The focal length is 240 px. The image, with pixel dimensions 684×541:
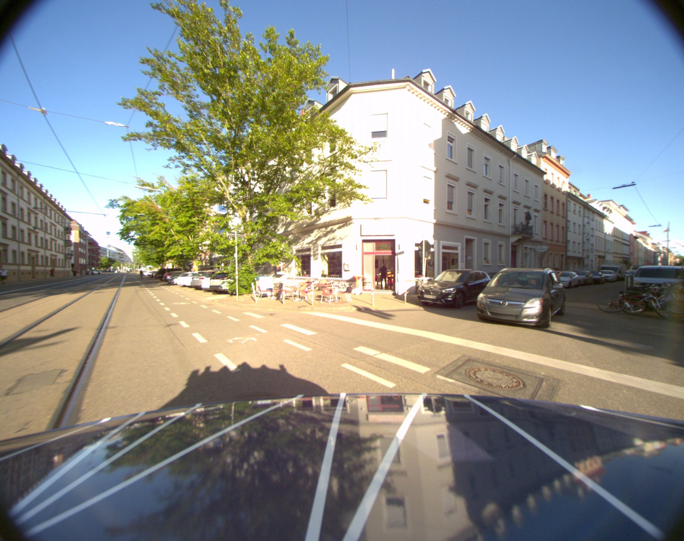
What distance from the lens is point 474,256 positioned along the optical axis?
18.7m

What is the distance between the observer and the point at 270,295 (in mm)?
12963

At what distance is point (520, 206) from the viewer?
22.9m

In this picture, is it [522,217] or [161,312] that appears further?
[522,217]

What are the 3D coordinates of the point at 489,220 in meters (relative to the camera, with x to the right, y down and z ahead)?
(12.17, -4.39, 20.04)

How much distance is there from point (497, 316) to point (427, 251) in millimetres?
5660

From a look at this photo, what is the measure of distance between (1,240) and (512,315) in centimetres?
5003

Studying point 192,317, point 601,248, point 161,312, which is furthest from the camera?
point 601,248

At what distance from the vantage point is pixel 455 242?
16.6m

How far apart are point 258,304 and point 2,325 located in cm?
753

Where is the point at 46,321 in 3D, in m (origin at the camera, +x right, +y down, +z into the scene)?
(-9.76, 1.59, 7.90)

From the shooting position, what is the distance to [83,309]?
10.2 m

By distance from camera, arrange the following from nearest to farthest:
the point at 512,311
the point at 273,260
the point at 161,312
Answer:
1. the point at 512,311
2. the point at 161,312
3. the point at 273,260

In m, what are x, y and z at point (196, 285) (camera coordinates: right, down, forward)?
(-10.98, 0.94, 17.99)

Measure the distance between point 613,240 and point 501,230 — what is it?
5268 centimetres

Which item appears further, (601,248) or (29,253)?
(601,248)

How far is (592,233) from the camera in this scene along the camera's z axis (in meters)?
39.6

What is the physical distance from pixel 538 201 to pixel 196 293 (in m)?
33.4

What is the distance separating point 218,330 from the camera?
266 inches

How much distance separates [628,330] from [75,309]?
2022 centimetres

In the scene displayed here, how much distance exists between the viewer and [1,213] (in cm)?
2823

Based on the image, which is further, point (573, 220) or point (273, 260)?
point (573, 220)

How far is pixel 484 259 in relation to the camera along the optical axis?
19089 mm
